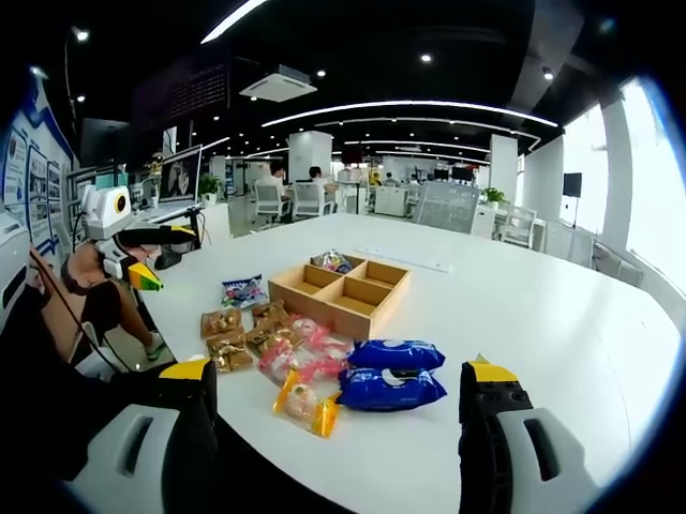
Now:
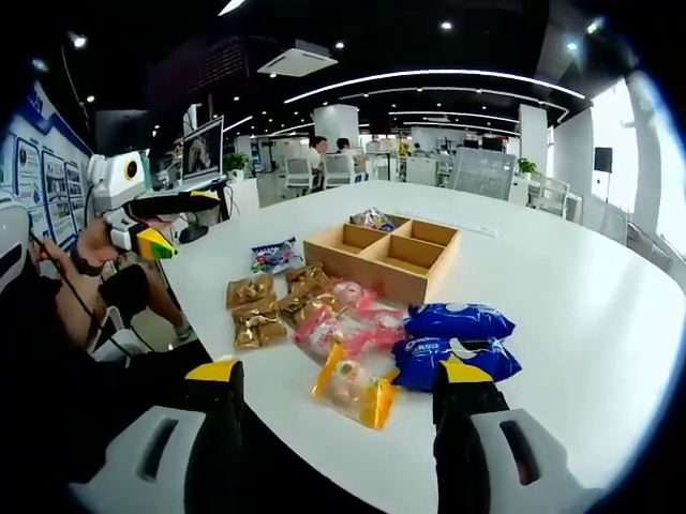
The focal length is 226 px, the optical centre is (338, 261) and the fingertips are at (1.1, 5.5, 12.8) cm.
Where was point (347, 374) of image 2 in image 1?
[300, 395]
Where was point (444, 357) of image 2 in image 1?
[376, 383]
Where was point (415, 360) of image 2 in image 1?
[353, 385]
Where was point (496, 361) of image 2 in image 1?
[422, 388]
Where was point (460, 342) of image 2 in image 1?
[391, 371]
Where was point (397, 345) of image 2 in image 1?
[341, 373]
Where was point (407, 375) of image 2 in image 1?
[348, 397]
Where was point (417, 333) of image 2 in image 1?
[359, 364]
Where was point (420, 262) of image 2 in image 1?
[371, 301]
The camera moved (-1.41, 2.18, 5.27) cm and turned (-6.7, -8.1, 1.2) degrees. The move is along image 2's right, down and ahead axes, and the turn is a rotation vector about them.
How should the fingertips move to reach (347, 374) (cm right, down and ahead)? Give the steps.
Same point in image 1: (300, 395)
Lens distortion: too large to triangulate
Estimated depth ≈ 16.3 cm
Right of the camera ≈ 0.7 cm
Down from the camera ≈ 9.0 cm
Offset = (right, down, depth) - fingertips = (0.7, 9.0, 16.3) - (1.1, 5.5, 12.8) = (-0.4, 3.5, 3.5) cm
Between the fingers? no
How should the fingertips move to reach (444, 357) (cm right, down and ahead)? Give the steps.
Same point in image 1: (376, 383)
Lens distortion: too large to triangulate
Estimated depth ≈ 15.1 cm
Right of the camera ≈ 8.2 cm
Down from the camera ≈ 7.5 cm
Offset = (right, down, depth) - fingertips = (8.2, 7.5, 15.1) - (1.1, 5.5, 12.8) = (7.1, 2.0, 2.3) cm
Between the fingers? no
